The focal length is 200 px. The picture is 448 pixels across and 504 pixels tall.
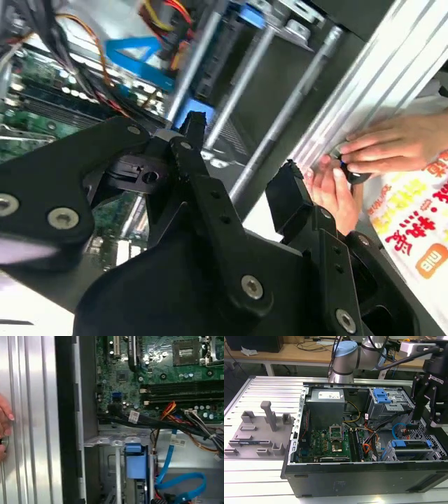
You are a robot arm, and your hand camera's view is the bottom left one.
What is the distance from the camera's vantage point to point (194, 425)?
29.6 cm

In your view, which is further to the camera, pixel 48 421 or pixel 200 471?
pixel 48 421

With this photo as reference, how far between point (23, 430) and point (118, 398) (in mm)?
223

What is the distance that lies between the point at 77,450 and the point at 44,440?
218 mm

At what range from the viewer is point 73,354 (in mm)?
226

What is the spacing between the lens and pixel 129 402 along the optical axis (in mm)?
367

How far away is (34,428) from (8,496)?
0.563 ft

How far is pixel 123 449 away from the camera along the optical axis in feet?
0.783

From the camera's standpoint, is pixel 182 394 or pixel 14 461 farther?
pixel 14 461

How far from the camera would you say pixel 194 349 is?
0.344m

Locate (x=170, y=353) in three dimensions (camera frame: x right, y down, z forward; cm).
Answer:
(10.0, -11.4, 35.4)

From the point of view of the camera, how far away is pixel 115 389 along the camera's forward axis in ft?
1.220

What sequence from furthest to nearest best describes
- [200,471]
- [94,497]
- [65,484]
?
[200,471] > [94,497] > [65,484]

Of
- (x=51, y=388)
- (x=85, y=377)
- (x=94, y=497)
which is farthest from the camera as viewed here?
(x=51, y=388)

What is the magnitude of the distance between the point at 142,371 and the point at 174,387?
6.3cm

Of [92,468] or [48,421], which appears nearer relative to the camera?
[92,468]

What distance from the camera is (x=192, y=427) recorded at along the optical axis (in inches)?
11.70

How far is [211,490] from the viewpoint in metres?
0.360

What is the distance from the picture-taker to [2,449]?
0.415 m

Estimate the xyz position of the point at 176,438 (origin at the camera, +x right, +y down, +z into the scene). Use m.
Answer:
(0.100, 0.029, 0.315)

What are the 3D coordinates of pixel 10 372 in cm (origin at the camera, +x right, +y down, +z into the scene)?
(-22.3, -10.4, 43.8)

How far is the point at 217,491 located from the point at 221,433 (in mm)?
107

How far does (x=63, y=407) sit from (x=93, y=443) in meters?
0.056
